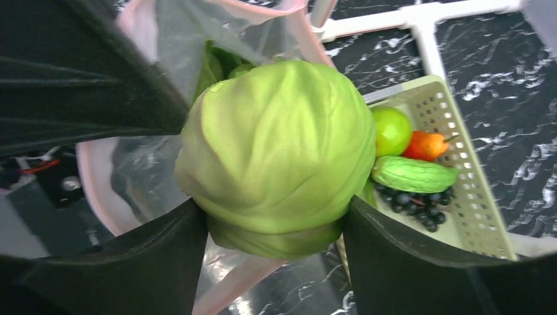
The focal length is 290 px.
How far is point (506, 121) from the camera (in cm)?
48.4
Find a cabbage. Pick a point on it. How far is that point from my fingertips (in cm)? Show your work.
Where the fingertips would meet: pixel (275, 196), depth ≈ 14.9 cm
Cabbage: pixel (275, 160), depth ≈ 10.2 cm
Forward = object depth - fingertip depth = 10.2 - 14.9 = -4.7 cm
Right of the fingertips ≈ 0.1 cm
Down from the fingertips ≈ -1.9 cm
Total distance = √(forward² + right² + down²) = √((-4.7)² + 0.1² + (-1.9)²) = 5.1 cm
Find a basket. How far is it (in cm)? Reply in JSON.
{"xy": [472, 231], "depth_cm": 41.5}
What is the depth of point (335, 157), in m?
0.108
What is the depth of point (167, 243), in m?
0.086
